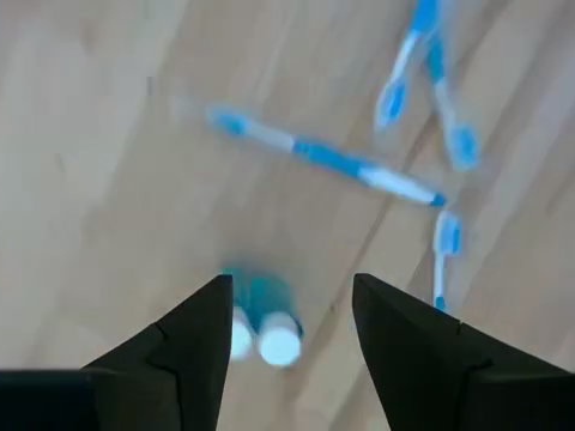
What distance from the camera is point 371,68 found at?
0.275m

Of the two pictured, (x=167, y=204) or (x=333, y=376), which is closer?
(x=167, y=204)

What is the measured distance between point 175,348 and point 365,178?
0.763 ft

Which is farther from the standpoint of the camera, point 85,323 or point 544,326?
point 544,326

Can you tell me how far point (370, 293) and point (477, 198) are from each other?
23.9 centimetres

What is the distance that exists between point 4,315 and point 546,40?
43.8 cm

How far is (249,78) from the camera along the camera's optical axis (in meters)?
0.266

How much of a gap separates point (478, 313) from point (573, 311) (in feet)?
0.251

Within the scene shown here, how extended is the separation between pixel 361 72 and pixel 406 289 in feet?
0.533

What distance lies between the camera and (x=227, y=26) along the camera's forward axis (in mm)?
260

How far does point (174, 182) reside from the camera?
0.885 feet

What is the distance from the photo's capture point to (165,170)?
268 mm

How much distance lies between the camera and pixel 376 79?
277 mm

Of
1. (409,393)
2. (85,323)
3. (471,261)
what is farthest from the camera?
(471,261)

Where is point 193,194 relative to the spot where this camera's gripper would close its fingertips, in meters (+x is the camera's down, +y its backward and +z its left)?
(-0.035, -0.163, 0.068)

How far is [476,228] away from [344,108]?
134 millimetres

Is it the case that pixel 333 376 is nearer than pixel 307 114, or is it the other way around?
pixel 307 114

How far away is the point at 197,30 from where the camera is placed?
0.257m

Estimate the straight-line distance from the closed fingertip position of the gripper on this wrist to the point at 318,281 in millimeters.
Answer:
187

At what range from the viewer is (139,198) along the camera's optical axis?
0.881ft

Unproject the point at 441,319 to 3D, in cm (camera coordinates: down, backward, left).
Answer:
(2.0, -7.9, -3.0)

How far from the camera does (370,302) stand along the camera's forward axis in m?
0.093

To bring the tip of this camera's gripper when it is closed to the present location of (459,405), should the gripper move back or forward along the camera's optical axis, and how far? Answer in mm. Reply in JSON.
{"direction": "back", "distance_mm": 48}

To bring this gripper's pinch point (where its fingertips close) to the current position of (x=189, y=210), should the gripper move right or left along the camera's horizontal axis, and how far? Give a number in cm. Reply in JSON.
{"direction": "left", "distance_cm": 7.1}

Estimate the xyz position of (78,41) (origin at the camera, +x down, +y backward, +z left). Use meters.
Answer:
(-0.117, -0.249, 0.140)

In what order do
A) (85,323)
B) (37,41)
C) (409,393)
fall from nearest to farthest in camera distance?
1. (409,393)
2. (37,41)
3. (85,323)

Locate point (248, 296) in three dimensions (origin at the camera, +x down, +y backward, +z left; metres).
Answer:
(0.060, -0.288, 0.030)
